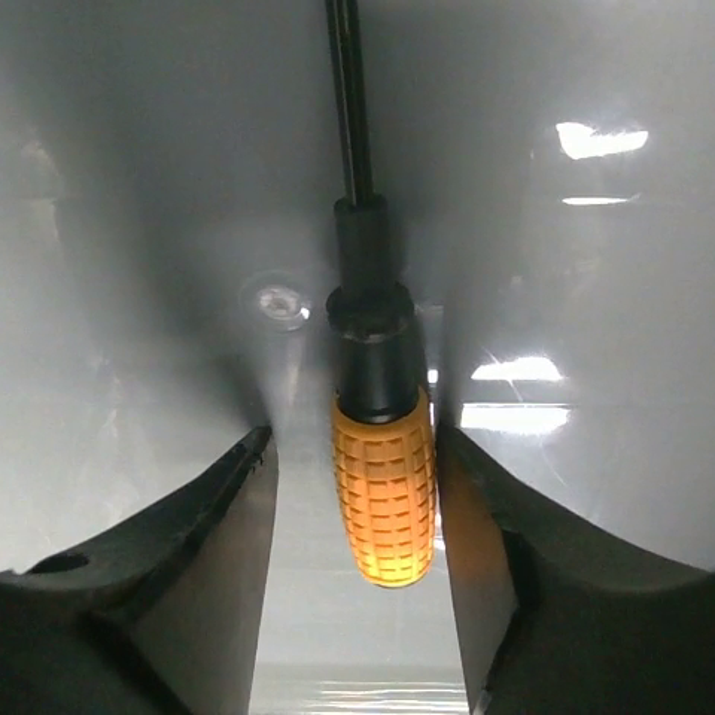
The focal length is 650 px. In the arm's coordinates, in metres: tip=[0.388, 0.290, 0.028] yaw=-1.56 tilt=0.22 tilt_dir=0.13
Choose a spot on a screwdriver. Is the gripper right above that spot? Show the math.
Screwdriver: at (383, 484)
Spot straight below the gripper: (359, 440)
Error right in the image ~ 0.005 m
Error up in the image ~ 0.002 m
Image right, in the arm's axes = (cos(yaw), sin(yaw)) = (cos(-1.56), sin(-1.56)) = (0.011, -1.000)
Image up, in the arm's axes = (-sin(yaw), cos(yaw)) = (1.000, 0.011)
Move = error right * image right + error up * image up = 0.005 * (0.011, -1.000) + 0.002 * (1.000, 0.011) = (0.002, -0.005) m
Goal = tip + move = (0.388, 0.290) + (0.002, -0.005) = (0.390, 0.285) m
Length of the move = sqrt(0.002**2 + (-0.005)**2) = 0.005 m
Lined up (within 0.02 m)? 0.005 < 0.02, so yes
